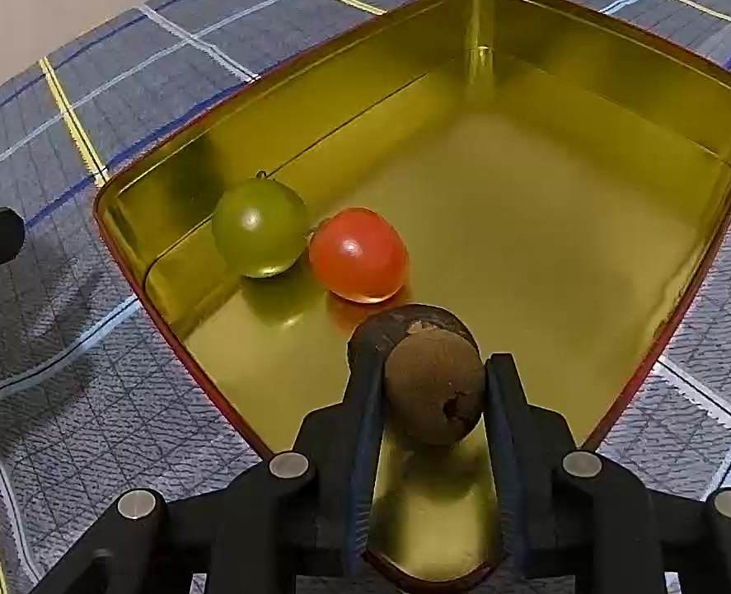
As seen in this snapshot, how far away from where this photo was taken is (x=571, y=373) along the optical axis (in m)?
0.16

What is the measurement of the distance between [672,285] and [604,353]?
0.145 feet

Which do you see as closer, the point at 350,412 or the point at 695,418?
the point at 350,412

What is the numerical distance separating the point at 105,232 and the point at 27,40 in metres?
1.57

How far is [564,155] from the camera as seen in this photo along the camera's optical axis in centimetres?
21.5

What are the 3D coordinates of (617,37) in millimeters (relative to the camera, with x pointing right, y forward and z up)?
(122, 203, 127)

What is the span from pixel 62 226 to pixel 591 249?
0.26 m

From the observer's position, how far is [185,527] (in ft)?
0.23

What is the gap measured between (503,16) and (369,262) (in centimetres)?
17.8

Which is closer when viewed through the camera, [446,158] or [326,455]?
[326,455]

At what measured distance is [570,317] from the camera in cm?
17.0

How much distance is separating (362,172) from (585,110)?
12.1 cm

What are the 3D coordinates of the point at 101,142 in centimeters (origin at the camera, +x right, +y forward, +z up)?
(-16.6, 27.3, 8.9)

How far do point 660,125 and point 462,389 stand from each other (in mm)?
201

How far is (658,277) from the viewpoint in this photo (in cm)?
17.3

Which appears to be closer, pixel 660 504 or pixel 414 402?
pixel 660 504

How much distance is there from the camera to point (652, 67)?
199 mm

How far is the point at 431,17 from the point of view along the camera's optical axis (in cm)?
23.2

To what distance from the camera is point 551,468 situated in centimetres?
7.5

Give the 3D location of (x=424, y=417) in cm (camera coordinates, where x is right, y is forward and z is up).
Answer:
(1.2, 10.7, -2.6)

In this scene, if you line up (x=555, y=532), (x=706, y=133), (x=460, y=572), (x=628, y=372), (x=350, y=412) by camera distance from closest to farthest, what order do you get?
1. (x=555, y=532)
2. (x=350, y=412)
3. (x=460, y=572)
4. (x=628, y=372)
5. (x=706, y=133)

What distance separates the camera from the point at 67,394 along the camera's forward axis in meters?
0.18

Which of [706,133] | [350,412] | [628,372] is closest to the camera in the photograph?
[350,412]
